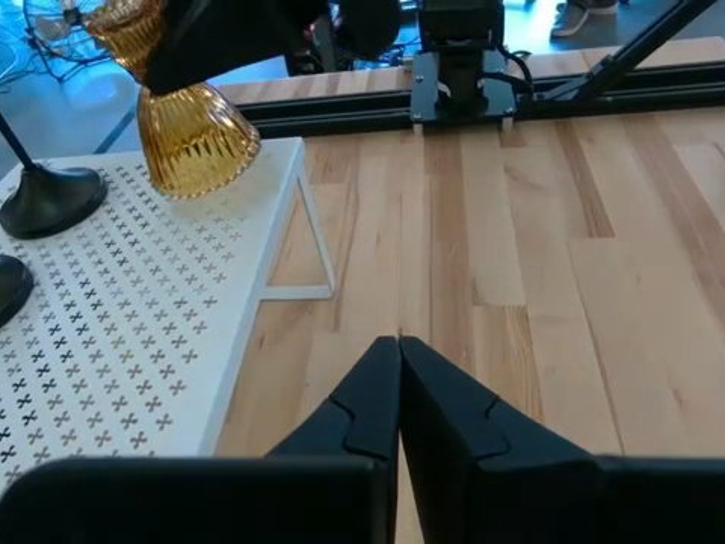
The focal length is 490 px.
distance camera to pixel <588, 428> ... 33.9 cm
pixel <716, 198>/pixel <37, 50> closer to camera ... pixel <716, 198>
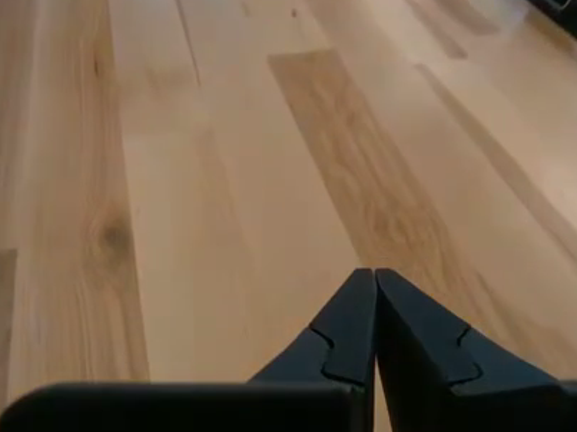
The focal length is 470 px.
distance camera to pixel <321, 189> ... 23.0 cm
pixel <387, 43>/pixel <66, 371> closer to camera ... pixel <66, 371>
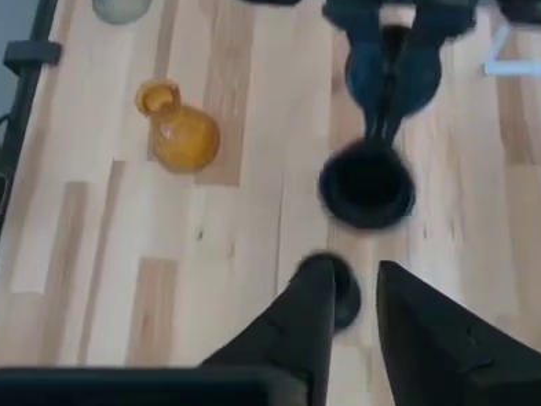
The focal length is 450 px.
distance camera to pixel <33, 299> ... 43.2 cm
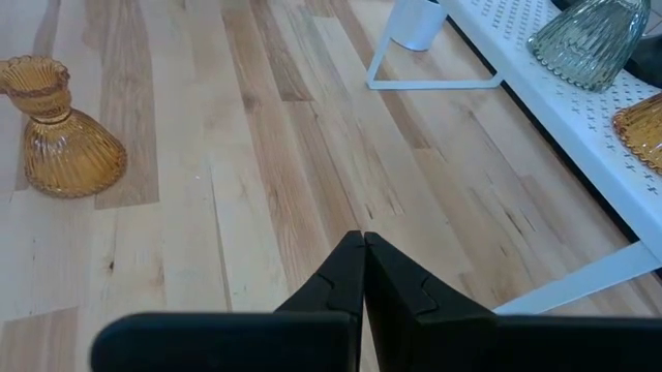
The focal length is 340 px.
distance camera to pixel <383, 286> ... 7.7 cm
